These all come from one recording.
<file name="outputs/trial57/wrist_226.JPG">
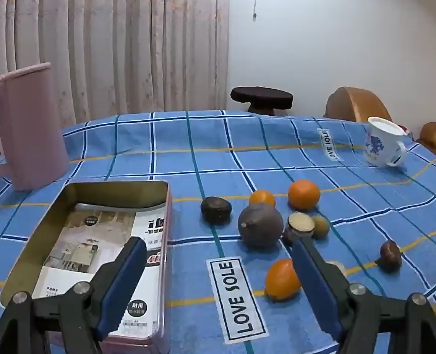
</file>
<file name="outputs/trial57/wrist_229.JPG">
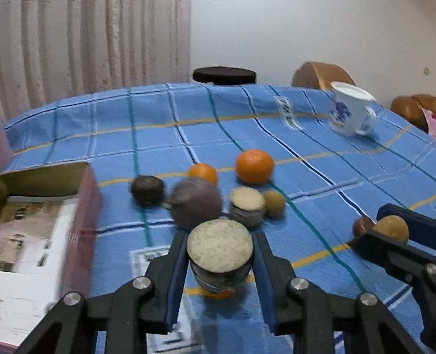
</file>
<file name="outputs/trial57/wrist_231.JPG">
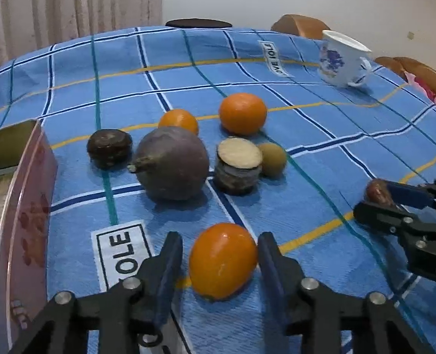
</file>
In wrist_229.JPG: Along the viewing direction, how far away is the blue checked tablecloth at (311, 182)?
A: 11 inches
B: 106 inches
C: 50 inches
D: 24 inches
A

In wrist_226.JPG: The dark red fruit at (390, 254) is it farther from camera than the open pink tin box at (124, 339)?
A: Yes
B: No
A

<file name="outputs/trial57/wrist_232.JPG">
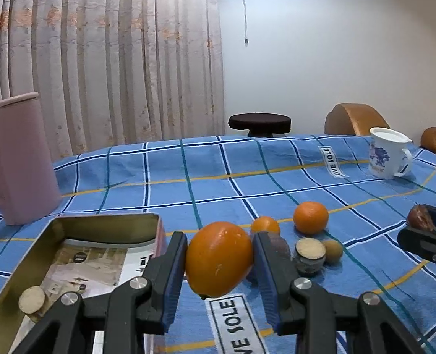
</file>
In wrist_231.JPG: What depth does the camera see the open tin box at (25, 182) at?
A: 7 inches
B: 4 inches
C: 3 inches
B

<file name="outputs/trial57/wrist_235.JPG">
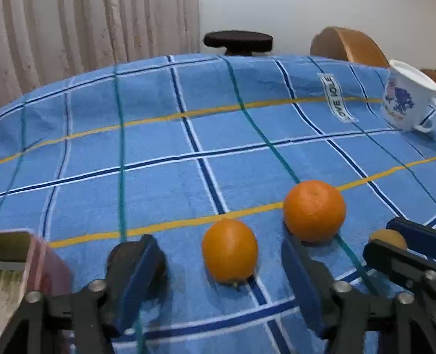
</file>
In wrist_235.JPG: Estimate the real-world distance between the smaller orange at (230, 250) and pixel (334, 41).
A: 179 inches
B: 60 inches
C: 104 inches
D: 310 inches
B

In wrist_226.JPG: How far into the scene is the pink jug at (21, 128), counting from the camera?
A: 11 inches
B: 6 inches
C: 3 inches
A

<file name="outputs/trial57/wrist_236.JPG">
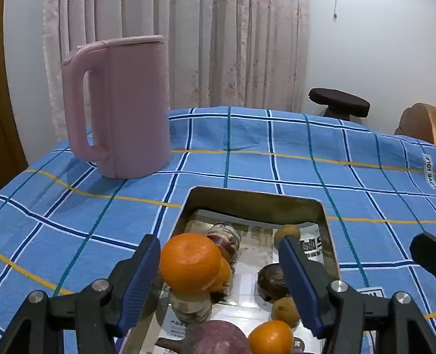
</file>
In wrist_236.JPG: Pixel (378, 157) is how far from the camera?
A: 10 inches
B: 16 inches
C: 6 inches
B

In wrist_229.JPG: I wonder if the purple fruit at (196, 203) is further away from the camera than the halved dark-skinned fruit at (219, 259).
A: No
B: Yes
B

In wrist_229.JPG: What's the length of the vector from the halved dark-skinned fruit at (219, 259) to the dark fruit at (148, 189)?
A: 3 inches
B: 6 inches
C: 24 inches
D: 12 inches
B

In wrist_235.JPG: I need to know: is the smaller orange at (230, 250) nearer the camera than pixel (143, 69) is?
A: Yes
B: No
A

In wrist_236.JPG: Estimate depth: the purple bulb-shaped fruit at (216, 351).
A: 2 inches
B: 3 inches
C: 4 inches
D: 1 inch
C

